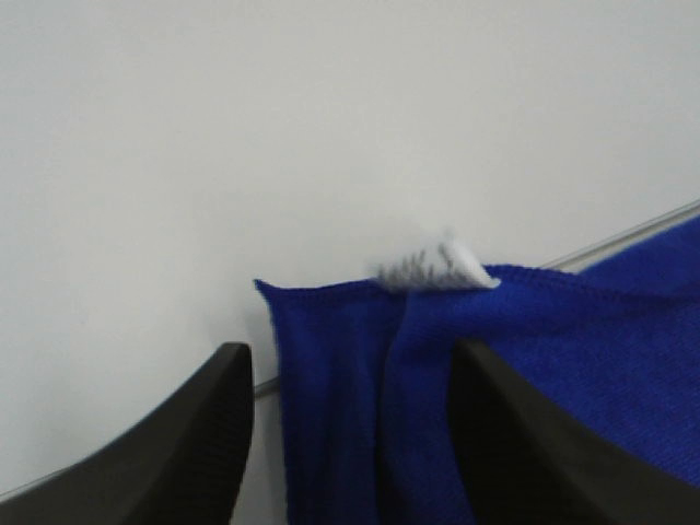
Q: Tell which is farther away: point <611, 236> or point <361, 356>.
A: point <611, 236>
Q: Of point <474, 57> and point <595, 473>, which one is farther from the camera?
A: point <474, 57>
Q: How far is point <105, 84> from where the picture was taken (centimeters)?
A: 26.6
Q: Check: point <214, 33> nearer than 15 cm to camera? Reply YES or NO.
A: NO
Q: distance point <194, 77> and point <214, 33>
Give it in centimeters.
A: 3.7
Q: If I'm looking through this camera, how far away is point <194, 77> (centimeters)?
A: 26.7
